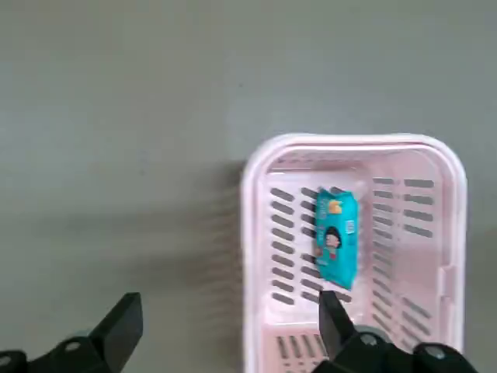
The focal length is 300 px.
If you want to line up with the basket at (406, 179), is it a left or a right move?
a. right b. left
Answer:
a
How far is the teal packet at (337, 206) laterally from where the fingertips are?
a. left: 115 mm b. right: 115 mm
Answer:
b
Determine the vertical component, in the gripper camera image, of the basket's offset from the gripper's pointing line.
a. down: 44 mm b. up: 44 mm
Answer:
b
How far must the jaws travel forward to reach the level of the teal packet?
a. 215 mm b. 441 mm
Answer:
a
Determine the axial distance between the fingertips and the basket.
a. 113 mm b. 457 mm c. 287 mm d. 180 mm
Answer:
d
